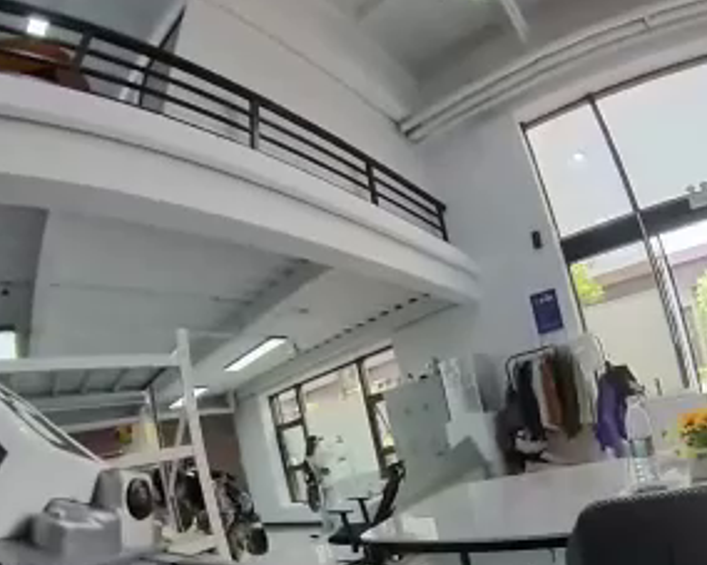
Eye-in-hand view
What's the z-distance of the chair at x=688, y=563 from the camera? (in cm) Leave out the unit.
31.6
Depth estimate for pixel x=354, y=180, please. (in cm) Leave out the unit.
384.1
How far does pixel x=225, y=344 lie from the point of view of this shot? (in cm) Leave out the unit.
456.1
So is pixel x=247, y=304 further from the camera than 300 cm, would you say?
Yes.
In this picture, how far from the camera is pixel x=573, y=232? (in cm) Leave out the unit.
394.0
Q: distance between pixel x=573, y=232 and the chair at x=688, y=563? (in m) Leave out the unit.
4.257
